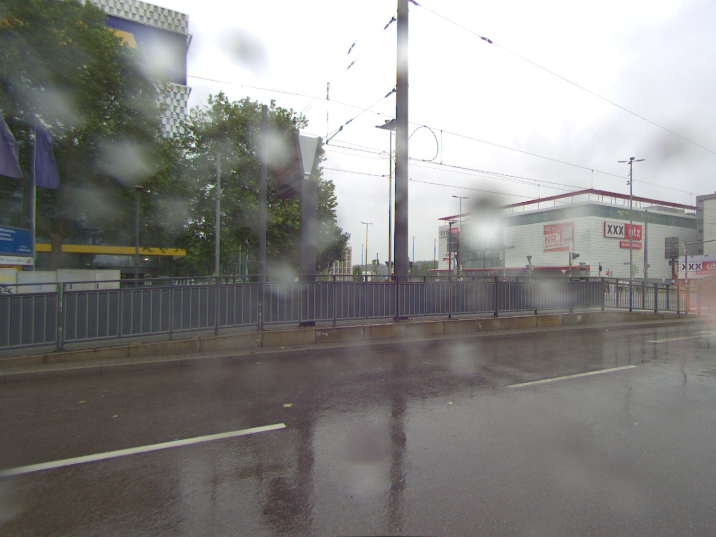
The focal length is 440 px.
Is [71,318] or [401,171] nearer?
[71,318]

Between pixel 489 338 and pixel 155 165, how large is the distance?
28.7 meters

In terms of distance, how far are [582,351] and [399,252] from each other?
6.44m

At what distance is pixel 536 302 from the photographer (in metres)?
11.2

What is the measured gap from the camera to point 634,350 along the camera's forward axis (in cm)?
1320

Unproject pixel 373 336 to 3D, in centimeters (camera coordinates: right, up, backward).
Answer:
(33, -129, -872)

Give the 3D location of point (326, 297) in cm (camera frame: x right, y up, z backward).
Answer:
(-59, -53, -852)

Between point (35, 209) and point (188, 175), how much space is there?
10.2 meters

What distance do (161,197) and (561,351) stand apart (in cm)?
2911

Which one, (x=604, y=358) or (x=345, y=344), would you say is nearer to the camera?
(x=345, y=344)

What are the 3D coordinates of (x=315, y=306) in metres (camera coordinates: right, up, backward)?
(-0.80, -0.70, -8.41)

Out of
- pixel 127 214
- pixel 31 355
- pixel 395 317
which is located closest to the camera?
pixel 31 355

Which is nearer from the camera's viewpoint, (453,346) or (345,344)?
(345,344)

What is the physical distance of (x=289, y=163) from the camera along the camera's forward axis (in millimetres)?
8859

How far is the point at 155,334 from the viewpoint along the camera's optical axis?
7344mm

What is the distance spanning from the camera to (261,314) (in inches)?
314

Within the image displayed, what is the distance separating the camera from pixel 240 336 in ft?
25.1

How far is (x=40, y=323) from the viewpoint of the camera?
6.49 m

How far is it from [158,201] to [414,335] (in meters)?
26.7

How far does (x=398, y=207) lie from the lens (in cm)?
973

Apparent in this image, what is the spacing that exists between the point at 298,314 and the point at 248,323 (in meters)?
0.90

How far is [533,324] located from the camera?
1077 cm

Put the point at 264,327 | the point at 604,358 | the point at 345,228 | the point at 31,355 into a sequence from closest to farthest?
the point at 31,355 → the point at 264,327 → the point at 604,358 → the point at 345,228
